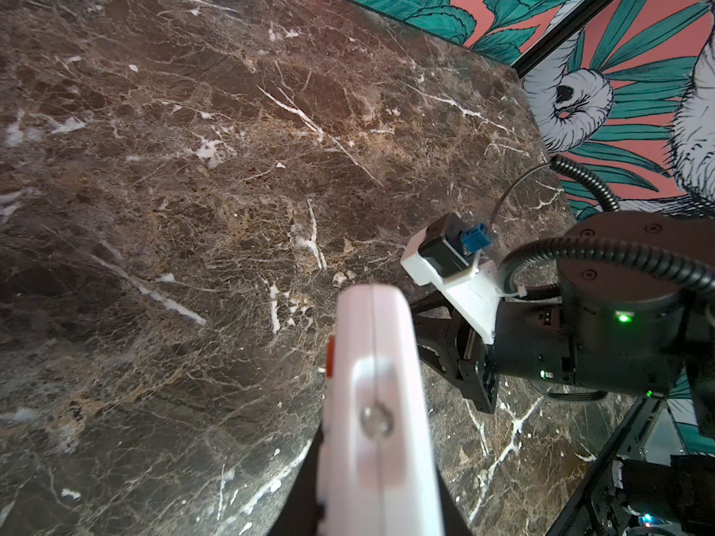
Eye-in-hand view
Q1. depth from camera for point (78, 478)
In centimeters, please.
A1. 18.3 centimeters

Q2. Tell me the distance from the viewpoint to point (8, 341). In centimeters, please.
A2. 18.3 centimeters

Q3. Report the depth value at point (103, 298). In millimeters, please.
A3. 209 millimeters

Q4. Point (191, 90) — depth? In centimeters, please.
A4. 27.6 centimeters

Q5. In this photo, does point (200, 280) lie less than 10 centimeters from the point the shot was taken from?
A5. No

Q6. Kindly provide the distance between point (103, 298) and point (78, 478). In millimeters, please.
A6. 99 millimeters

